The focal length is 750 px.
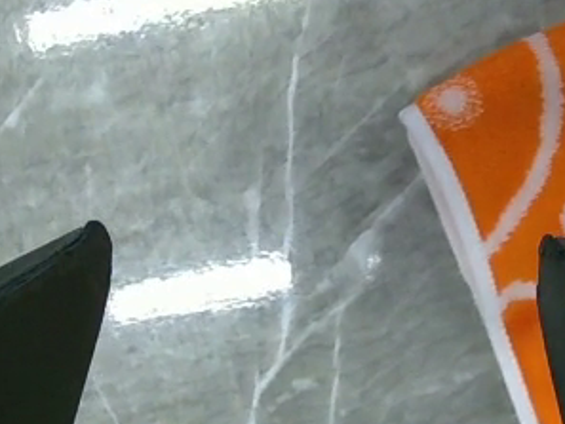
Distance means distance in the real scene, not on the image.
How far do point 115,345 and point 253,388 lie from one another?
0.054 metres

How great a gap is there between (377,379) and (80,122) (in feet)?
0.470

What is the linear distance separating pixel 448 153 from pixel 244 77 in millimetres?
75

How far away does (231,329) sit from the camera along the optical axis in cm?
28.3

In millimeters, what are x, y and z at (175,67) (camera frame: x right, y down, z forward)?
(-36, -50, 259)

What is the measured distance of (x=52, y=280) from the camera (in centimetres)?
12.7

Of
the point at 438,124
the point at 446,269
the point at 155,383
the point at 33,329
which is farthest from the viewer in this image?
the point at 155,383

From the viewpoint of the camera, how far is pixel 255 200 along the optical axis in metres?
0.269

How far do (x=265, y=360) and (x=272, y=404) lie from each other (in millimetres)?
18

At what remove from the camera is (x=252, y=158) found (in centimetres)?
26.5

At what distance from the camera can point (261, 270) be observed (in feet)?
0.904

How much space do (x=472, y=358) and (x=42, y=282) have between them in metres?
0.194

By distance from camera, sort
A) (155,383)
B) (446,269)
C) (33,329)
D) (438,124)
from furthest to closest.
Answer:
(155,383)
(446,269)
(438,124)
(33,329)

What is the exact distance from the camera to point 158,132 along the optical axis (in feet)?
0.871

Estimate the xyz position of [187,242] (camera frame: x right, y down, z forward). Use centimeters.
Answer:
(-3.4, 1.1, 27.5)

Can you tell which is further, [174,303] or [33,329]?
[174,303]

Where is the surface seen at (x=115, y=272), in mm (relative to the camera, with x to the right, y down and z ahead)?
(-61, 22, 281)

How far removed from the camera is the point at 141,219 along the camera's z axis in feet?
0.901

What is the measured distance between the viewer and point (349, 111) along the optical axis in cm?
25.7

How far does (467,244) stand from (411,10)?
83 millimetres

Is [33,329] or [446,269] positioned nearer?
[33,329]

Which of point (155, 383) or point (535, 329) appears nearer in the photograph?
point (535, 329)

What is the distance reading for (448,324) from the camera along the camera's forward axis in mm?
274
